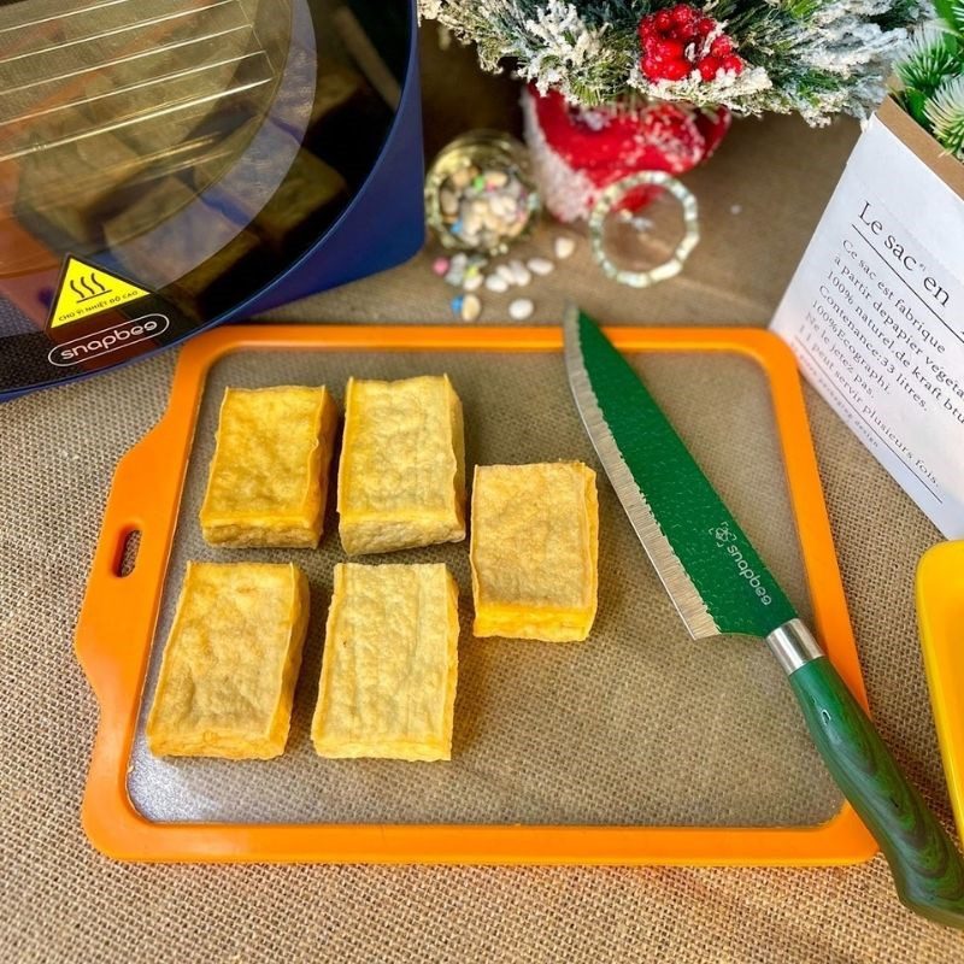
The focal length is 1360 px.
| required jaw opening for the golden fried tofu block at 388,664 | 5 cm |
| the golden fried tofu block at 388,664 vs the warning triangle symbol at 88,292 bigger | the golden fried tofu block |
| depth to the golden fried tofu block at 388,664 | 50 cm |
